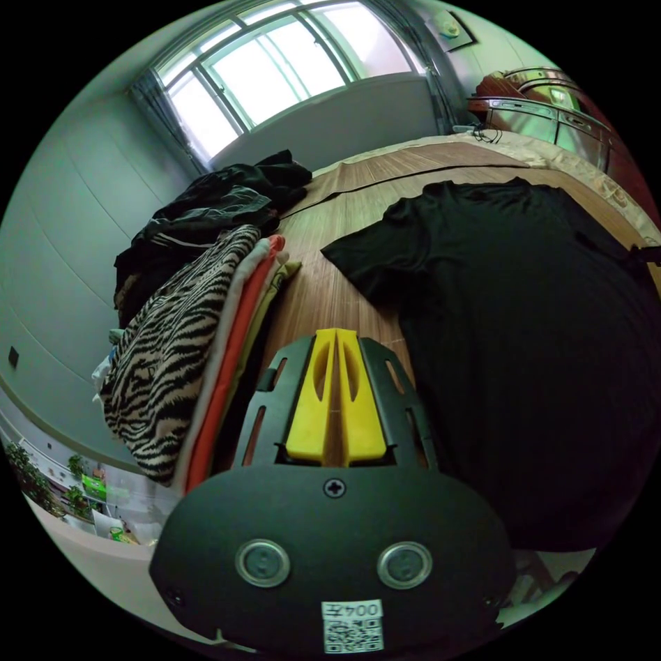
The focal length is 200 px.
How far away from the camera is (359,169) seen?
0.746 metres

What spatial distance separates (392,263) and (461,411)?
8.46 inches

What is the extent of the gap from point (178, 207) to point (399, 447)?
0.920m

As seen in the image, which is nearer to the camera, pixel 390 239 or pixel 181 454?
pixel 181 454

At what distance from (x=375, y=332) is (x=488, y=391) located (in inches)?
5.22

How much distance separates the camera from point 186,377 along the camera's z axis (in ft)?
0.568

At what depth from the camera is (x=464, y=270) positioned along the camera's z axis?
0.210 meters

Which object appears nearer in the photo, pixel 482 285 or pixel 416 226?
pixel 482 285

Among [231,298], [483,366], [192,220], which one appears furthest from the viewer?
[192,220]

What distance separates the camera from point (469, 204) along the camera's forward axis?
0.287 metres

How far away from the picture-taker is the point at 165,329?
0.217 metres

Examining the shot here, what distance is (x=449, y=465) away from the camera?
0.112 metres

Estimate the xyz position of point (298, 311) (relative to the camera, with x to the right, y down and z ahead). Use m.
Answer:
(-0.050, -0.030, 0.300)

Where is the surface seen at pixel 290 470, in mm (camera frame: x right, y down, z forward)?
(-12, 41, 48)

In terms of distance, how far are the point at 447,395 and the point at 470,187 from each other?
0.494 meters

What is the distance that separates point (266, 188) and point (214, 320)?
69.9cm

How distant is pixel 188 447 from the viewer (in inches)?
6.02

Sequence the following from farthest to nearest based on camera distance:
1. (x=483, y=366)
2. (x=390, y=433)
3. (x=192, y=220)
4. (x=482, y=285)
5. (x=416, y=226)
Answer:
(x=192, y=220) > (x=416, y=226) > (x=482, y=285) > (x=483, y=366) > (x=390, y=433)

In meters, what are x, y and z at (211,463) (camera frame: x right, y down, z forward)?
(-0.139, 0.153, 0.171)

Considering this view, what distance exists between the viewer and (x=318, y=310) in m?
0.280

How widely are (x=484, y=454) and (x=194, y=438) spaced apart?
0.274 m

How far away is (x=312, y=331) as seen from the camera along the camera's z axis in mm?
260

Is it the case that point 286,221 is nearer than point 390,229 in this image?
No
